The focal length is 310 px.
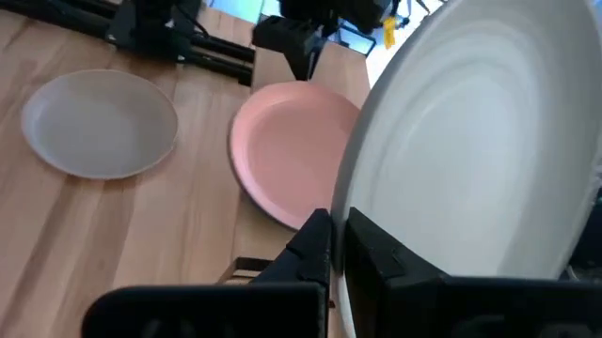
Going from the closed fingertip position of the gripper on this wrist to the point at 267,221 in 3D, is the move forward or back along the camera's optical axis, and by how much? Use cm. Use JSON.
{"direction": "forward", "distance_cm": 21.1}

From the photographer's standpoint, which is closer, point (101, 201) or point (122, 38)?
point (101, 201)

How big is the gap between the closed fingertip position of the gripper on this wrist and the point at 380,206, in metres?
0.031

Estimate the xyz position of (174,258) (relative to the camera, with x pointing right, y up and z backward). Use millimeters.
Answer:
(-174, -117, -400)

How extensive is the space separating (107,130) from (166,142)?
0.081 meters

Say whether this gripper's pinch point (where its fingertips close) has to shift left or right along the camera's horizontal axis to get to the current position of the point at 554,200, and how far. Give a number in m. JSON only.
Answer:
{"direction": "right", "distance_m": 0.143}

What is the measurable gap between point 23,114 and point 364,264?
0.515 m

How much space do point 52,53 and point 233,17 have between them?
1.153 feet

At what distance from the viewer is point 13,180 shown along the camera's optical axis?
366 mm

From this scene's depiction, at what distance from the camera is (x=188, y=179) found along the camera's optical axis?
0.459 metres

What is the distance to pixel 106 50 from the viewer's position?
506 millimetres

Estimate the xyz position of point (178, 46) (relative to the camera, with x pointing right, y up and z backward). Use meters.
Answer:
(-0.226, 0.217, -0.534)

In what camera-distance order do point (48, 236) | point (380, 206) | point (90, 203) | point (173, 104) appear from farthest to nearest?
point (173, 104) → point (90, 203) → point (48, 236) → point (380, 206)

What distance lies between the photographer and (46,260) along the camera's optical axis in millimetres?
344

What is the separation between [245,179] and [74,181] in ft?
0.849

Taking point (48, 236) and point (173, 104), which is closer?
point (48, 236)

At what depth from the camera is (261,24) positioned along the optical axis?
0.285 m

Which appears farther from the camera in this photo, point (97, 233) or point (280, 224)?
point (97, 233)

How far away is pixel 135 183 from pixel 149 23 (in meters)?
0.271

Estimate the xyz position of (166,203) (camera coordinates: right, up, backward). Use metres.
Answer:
(-0.197, -0.048, -0.429)

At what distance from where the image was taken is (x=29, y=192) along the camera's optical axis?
14.46 inches

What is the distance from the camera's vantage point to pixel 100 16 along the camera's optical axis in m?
0.508

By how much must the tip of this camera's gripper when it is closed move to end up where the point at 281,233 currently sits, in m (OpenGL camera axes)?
(-0.036, -0.048, -0.210)

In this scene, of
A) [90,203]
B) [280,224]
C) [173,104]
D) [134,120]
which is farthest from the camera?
[173,104]

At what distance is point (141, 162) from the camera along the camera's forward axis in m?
0.441

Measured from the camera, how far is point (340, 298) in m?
0.100
